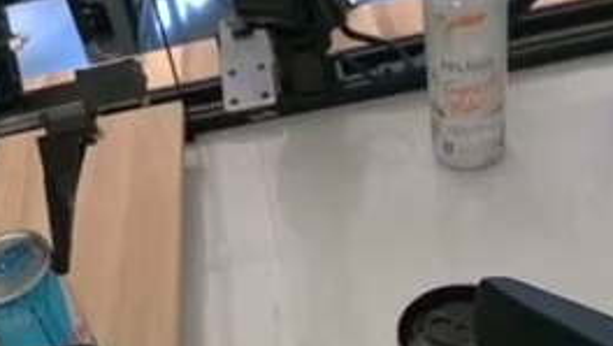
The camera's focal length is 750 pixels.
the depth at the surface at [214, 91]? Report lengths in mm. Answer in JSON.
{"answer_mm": 775}

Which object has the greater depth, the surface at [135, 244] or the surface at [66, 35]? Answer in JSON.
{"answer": "surface at [66, 35]"}

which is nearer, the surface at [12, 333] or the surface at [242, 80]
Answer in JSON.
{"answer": "surface at [12, 333]"}

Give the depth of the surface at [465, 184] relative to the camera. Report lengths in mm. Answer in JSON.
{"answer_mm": 639}

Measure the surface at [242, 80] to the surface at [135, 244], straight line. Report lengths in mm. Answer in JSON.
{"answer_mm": 264}

